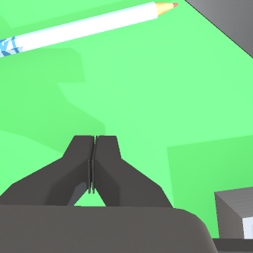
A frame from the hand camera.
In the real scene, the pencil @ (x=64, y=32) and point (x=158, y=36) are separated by 0.05 m, point to point.
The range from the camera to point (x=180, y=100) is 0.16 m.
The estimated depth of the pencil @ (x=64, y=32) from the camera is 0.15 m.
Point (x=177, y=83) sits 0.16 m from the camera.
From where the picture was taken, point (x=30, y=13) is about 0.15 m away.
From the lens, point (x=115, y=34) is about 0.15 m away.
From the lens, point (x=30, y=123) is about 0.16 m away.
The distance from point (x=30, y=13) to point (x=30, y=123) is 0.05 m.
